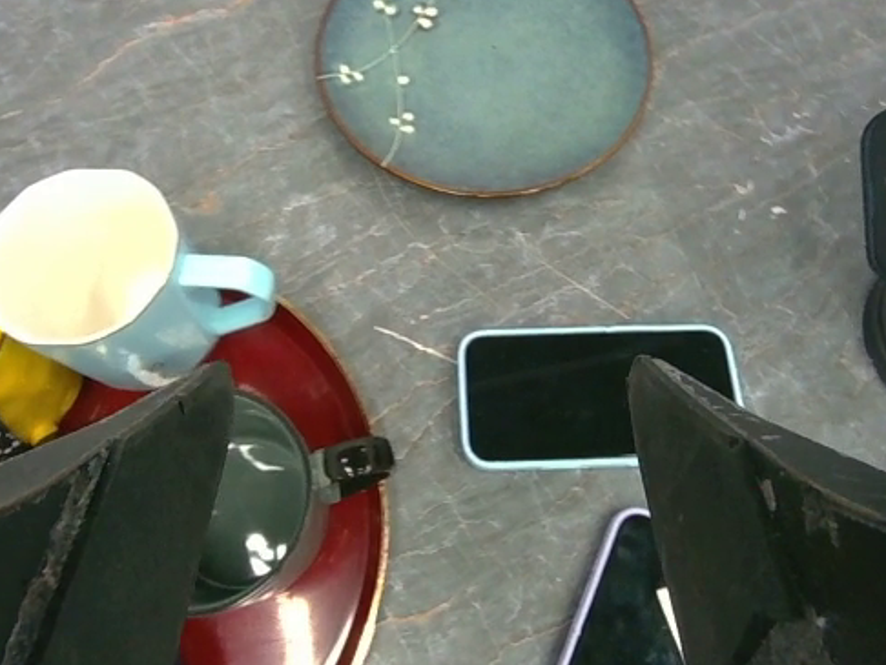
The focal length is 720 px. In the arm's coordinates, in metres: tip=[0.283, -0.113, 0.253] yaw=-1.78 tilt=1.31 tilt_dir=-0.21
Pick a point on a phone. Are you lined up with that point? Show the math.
Phone: pixel (544, 390)
Spot straight below the gripper: (435, 521)
Offset right in the image ≈ 0.059 m
Offset up in the image ≈ 0.066 m
Image right, in the arm's axes = (cos(yaw), sin(yaw)) = (cos(-1.78), sin(-1.78)) = (-0.208, -0.978)
Image up, in the arm's axes = (-sin(yaw), cos(yaw)) = (0.978, -0.208)
Move = offset right × image right + offset up × image up = 0.059 × (-0.208, -0.978) + 0.066 × (0.978, -0.208) = (0.052, -0.071) m
Goal = tip + move = (0.283, -0.113) + (0.052, -0.071) = (0.335, -0.184) m
Length of the move = √(0.052² + (-0.071)²) = 0.088 m
Lined up (within 0.02 m)? 0.088 ≥ 0.02, so no
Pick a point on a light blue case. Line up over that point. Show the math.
Light blue case: pixel (580, 330)
Spot straight below the gripper: (435, 521)
Offset right in the image ≈ 0.081 m
Offset up in the image ≈ 0.099 m
Image right, in the arm's axes = (cos(yaw), sin(yaw)) = (cos(-1.78), sin(-1.78)) = (-0.208, -0.978)
Image up, in the arm's axes = (-sin(yaw), cos(yaw)) = (0.978, -0.208)
Move = offset right × image right + offset up × image up = 0.081 × (-0.208, -0.978) + 0.099 × (0.978, -0.208) = (0.080, -0.100) m
Goal = tip + move = (0.283, -0.113) + (0.080, -0.100) = (0.363, -0.213) m
Length of the move = √(0.080² + (-0.100)²) = 0.128 m
Lined up before the move (within 0.02 m)? 0.128 ≥ 0.02, so no
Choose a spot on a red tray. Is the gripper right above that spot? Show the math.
Red tray: pixel (276, 660)
Spot straight below the gripper: (435, 521)
Offset right in the image ≈ -0.076 m
Offset up in the image ≈ -0.064 m
Image right, in the arm's axes = (cos(yaw), sin(yaw)) = (cos(-1.78), sin(-1.78)) = (-0.208, -0.978)
Image up, in the arm's axes = (-sin(yaw), cos(yaw)) = (0.978, -0.208)
Move = offset right × image right + offset up × image up = -0.076 × (-0.208, -0.978) + (-0.064) × (0.978, -0.208) = (-0.047, 0.088) m
Goal = tip + move = (0.283, -0.113) + (-0.047, 0.088) = (0.236, -0.025) m
Length of the move = √((-0.047)² + 0.088²) = 0.100 m
Lined up (within 0.02 m)? 0.100 ≥ 0.02, so no
